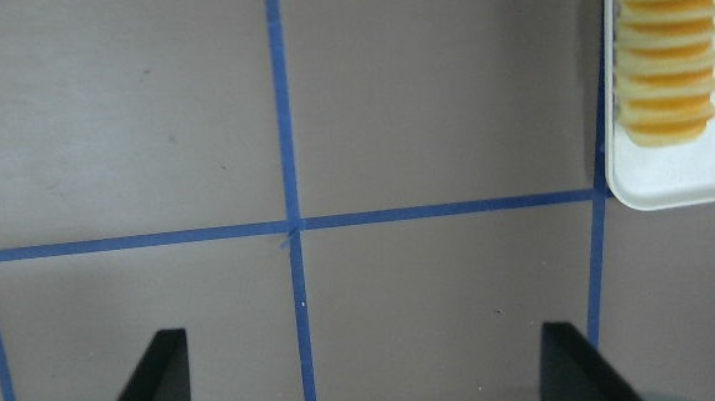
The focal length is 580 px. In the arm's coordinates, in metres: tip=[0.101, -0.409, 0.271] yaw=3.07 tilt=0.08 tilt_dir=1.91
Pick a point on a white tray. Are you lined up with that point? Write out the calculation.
White tray: at (666, 176)
Going straight down, the gripper lands at: (321, 138)
Offset right in the image ≈ 0.266 m
Offset up in the image ≈ -0.037 m
Image right, in the arm's axes = (cos(yaw), sin(yaw)) = (cos(3.07), sin(3.07)) = (-0.997, 0.072)
Image up, in the arm's axes = (-sin(yaw), cos(yaw)) = (-0.072, -0.997)
Move = offset right × image right + offset up × image up = 0.266 × (-0.997, 0.072) + (-0.037) × (-0.072, -0.997) = (-0.263, 0.056) m
New position = tip + move = (0.101, -0.409) + (-0.263, 0.056) = (-0.162, -0.353) m
Length of the move = √((-0.263)² + 0.056²) = 0.269 m
Lined up (within 0.02 m)? 0.269 ≥ 0.02, so no
